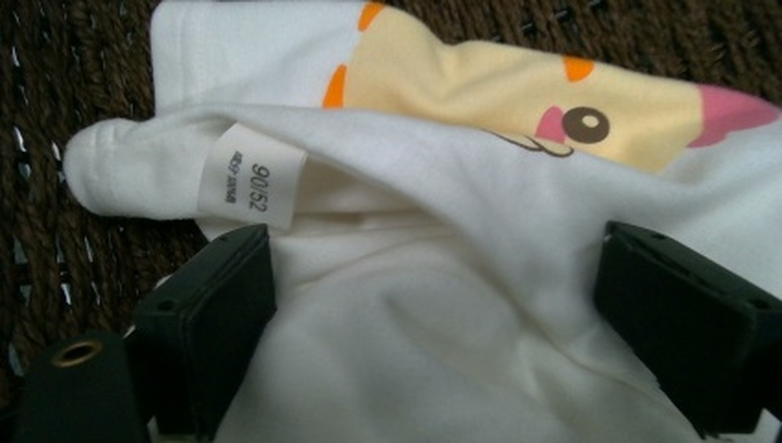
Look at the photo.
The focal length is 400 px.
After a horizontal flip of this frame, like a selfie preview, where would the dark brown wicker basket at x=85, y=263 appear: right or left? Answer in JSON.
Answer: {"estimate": "right"}
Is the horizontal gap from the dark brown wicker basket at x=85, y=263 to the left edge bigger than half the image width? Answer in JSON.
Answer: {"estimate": "no"}
